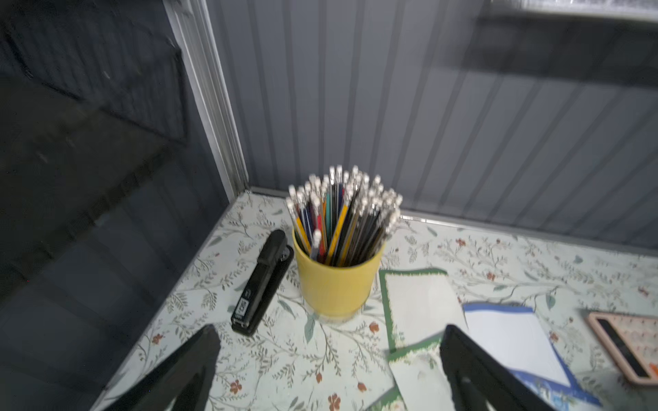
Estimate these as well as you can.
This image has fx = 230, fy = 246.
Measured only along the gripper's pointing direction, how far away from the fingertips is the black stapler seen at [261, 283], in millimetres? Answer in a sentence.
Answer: The remaining forward travel before the fingers are even with the black stapler seen at [261, 283] is 198 millimetres.
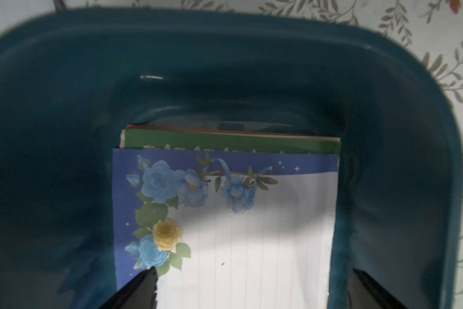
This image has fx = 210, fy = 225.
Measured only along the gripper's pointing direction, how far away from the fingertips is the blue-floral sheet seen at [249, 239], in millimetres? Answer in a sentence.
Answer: The remaining forward travel before the fingers are even with the blue-floral sheet seen at [249, 239] is 34 millimetres.
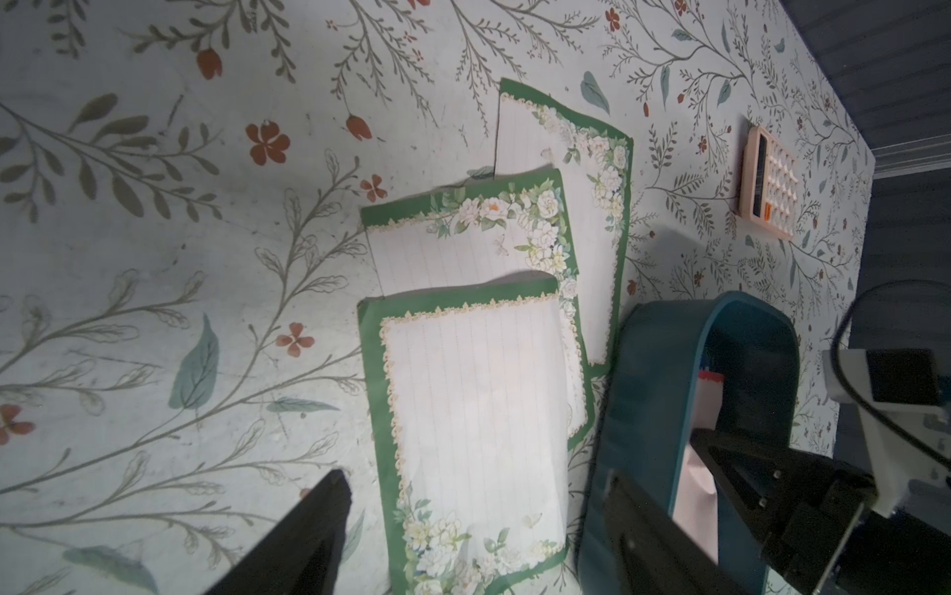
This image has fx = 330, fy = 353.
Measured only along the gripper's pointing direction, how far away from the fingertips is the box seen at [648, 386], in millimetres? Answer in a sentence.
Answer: The remaining forward travel before the fingers are even with the box seen at [648, 386] is 110 millimetres.
